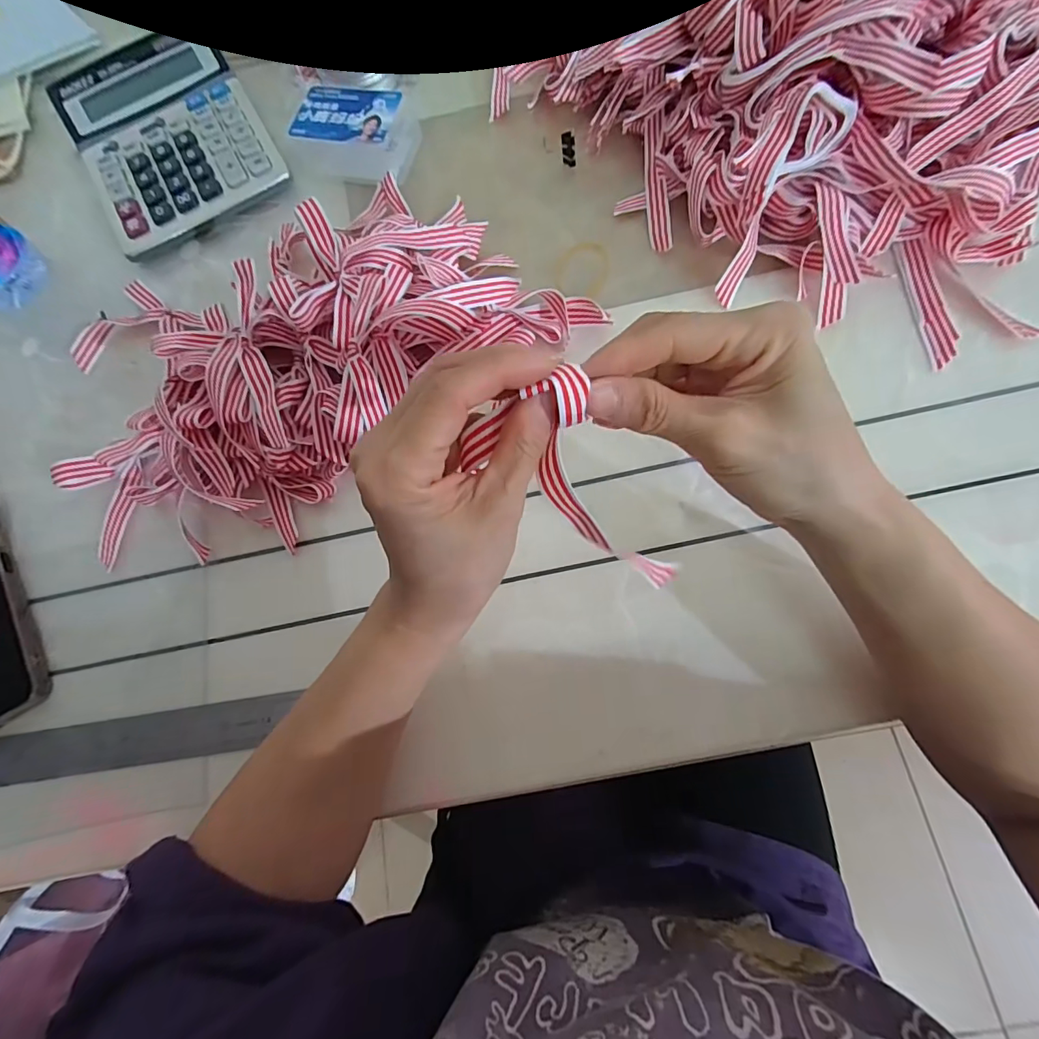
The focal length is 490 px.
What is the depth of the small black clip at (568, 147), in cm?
37.1
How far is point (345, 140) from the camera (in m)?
0.368
